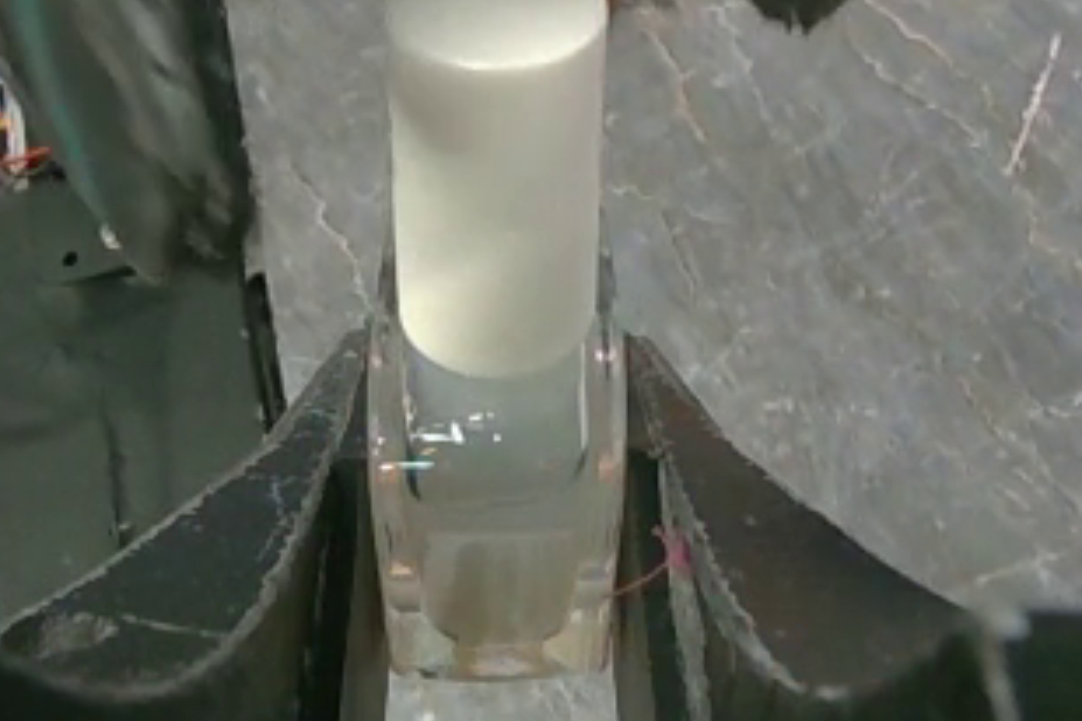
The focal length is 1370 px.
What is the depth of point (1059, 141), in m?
0.527
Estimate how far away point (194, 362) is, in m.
0.531
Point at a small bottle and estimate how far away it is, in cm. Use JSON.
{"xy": [495, 376], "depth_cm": 10.4}
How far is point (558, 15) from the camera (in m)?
0.092
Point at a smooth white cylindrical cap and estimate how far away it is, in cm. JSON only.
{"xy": [495, 26], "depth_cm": 9.2}
